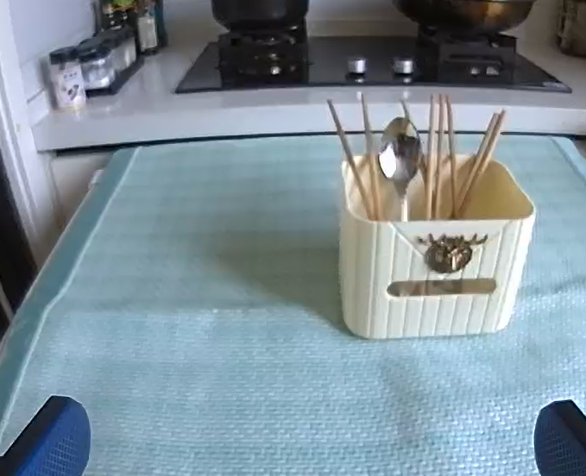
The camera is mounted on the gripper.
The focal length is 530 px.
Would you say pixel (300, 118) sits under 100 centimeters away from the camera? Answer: Yes.
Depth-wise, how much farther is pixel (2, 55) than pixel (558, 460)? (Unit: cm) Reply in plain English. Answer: Around 63.5 centimeters, I think.
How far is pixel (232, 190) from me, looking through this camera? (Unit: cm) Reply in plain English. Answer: Roughly 72.7 centimeters from the viewpoint.
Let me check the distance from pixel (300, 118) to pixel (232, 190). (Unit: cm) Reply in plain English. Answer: approx 19.3 centimeters
